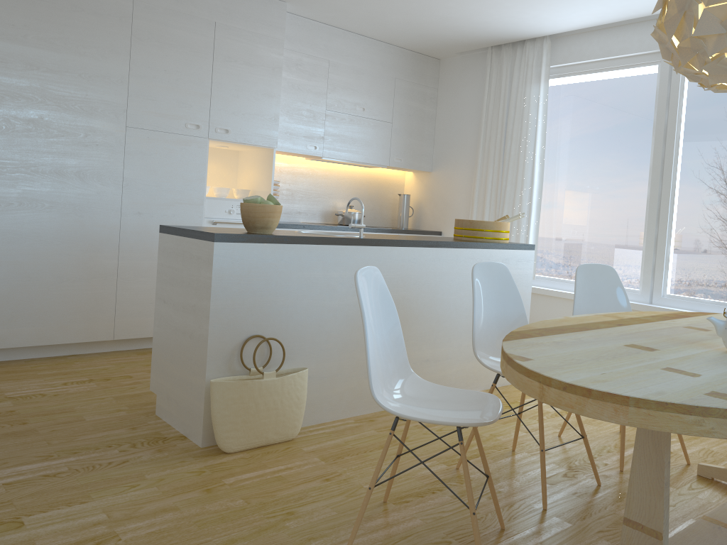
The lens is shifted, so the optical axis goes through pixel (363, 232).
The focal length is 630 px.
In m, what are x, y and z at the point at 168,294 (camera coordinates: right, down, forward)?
(-0.96, 0.30, 3.08)

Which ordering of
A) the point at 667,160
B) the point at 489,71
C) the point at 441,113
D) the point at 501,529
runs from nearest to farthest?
the point at 501,529 < the point at 667,160 < the point at 489,71 < the point at 441,113

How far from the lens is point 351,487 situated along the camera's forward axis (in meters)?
2.48

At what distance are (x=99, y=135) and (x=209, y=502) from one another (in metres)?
2.72

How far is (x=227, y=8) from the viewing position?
4.65 metres

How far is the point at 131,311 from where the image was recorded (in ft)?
14.3

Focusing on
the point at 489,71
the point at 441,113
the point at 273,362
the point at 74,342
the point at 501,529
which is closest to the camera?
the point at 501,529

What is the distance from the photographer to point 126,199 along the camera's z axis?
4268 millimetres

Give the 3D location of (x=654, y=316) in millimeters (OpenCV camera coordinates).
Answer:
(1247, 360, 2696)

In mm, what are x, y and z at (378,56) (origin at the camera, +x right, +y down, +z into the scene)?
(143, -1655, 5891)

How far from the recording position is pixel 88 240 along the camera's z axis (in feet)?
13.5

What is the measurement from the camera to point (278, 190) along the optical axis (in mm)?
5740

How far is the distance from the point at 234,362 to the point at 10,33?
8.24ft

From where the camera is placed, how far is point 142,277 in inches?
172

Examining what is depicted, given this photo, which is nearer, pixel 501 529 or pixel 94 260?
pixel 501 529

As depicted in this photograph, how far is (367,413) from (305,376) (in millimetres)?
598

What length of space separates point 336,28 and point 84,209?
8.90 ft

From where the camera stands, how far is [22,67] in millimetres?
3806

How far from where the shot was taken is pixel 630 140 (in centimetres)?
497

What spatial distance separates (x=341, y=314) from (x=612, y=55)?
330 centimetres

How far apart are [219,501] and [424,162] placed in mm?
4579

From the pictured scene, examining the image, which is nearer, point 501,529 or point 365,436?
point 501,529

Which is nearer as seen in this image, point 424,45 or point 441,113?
point 424,45
